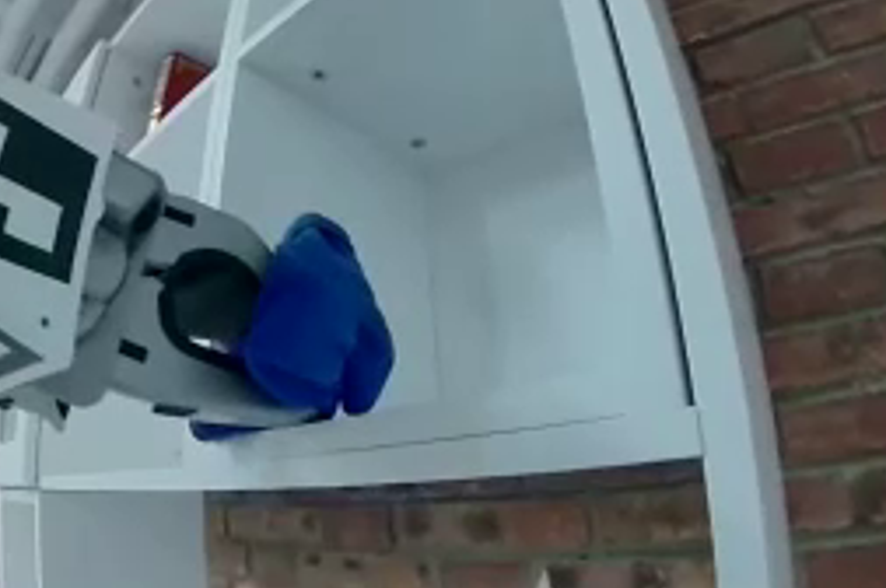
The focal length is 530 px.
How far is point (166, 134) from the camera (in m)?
0.433
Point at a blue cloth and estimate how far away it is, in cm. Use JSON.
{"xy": [313, 316], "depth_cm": 22.3}
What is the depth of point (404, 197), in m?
0.520
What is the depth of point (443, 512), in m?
0.564
